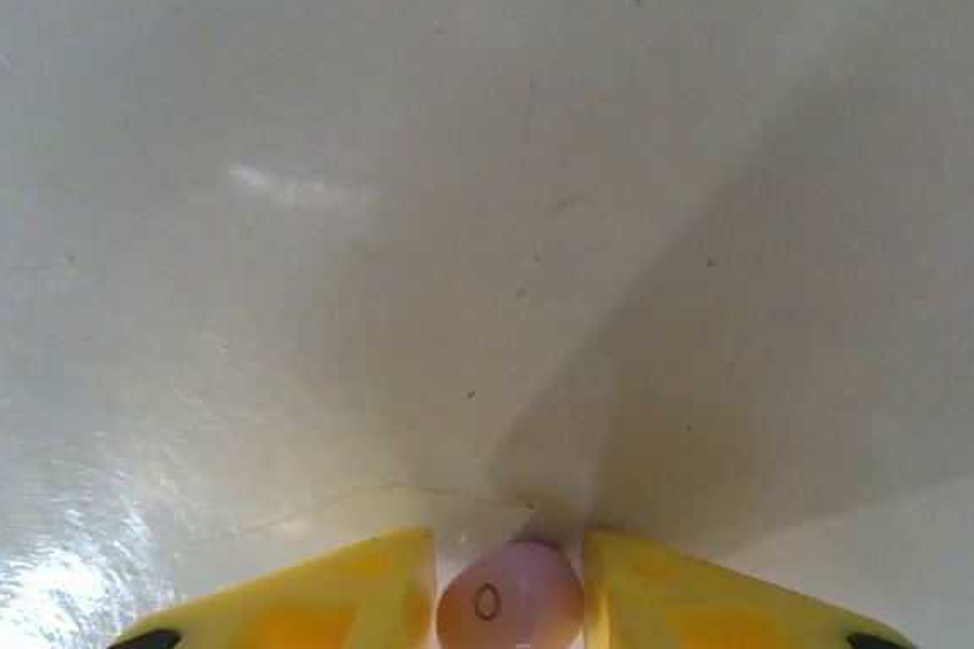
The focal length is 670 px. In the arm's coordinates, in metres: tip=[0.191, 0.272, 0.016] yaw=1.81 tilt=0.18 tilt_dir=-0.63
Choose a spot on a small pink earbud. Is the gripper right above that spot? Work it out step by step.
Small pink earbud: at (508, 608)
Going straight down, the gripper lands at: (508, 561)
Offset right in the image ≈ 0.001 m
Offset up in the image ≈ 0.003 m
Image right, in the arm's axes = (cos(yaw), sin(yaw)) = (cos(1.81), sin(1.81)) = (-0.237, 0.972)
Image up, in the arm's axes = (-sin(yaw), cos(yaw)) = (-0.972, -0.237)
Move = offset right * image right + offset up * image up = 0.001 * (-0.237, 0.972) + 0.003 * (-0.972, -0.237) = (-0.003, 0.000) m
Target = tip + move = (0.191, 0.272) + (-0.003, 0.000) = (0.188, 0.272) m
Distance to move = sqrt((-0.003)^2 + 0.000^2) = 0.003 m
Lined up (within 0.02 m)? 0.003 < 0.02, so yes
